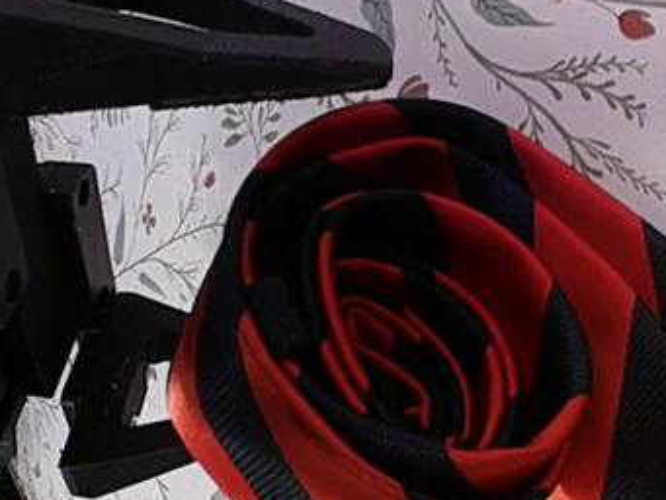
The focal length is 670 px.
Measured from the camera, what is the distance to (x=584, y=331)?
0.116m

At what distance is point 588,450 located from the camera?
0.357 feet

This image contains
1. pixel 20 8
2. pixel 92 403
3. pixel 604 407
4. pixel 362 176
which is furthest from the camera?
pixel 92 403

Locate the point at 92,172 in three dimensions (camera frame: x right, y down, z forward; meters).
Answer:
(-0.066, -0.021, 0.175)

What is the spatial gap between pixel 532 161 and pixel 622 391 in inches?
1.96

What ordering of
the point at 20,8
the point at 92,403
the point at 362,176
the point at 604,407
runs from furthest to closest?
the point at 92,403 → the point at 362,176 → the point at 604,407 → the point at 20,8

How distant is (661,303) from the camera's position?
0.363 ft

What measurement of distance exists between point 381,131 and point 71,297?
10.4 cm

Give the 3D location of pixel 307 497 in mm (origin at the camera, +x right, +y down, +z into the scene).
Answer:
(-4, 41, 106)

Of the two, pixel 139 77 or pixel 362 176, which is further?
pixel 362 176

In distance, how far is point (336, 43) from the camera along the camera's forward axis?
115 mm

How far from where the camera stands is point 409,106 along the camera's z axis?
133mm

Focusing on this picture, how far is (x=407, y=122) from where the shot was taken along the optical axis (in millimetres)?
133

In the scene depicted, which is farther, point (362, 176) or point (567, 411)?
point (362, 176)

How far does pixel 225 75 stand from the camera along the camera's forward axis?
0.341ft

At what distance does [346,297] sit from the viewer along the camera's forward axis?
0.418 ft

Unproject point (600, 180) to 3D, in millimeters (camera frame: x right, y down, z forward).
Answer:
(53, -13, 126)

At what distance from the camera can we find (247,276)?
4.11 inches

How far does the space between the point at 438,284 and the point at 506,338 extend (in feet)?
0.057

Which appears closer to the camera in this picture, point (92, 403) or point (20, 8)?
point (20, 8)

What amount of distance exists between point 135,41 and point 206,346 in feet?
0.167

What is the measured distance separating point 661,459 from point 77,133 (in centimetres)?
35.7
